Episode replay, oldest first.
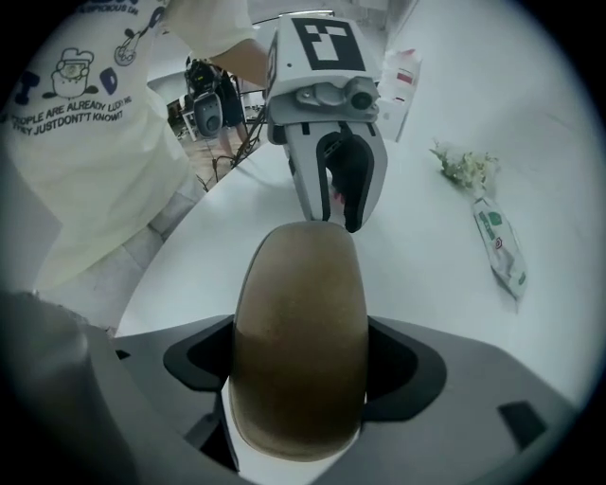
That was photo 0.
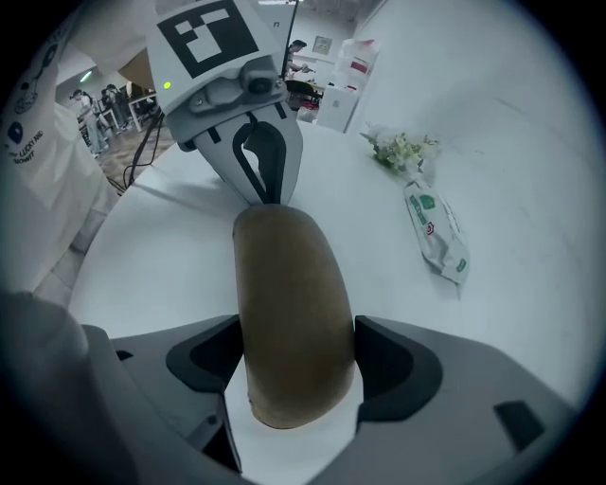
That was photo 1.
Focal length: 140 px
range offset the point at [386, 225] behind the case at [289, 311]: 12.0 cm
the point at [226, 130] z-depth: 8.8 cm
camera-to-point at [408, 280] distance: 15.9 cm
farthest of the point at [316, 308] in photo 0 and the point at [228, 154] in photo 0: The point at [228, 154] in photo 0
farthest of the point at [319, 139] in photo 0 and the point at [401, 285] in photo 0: The point at [401, 285] in photo 0
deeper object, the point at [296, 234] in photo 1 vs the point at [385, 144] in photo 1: The point at [385, 144] in photo 1
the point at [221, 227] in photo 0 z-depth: 15.5 cm
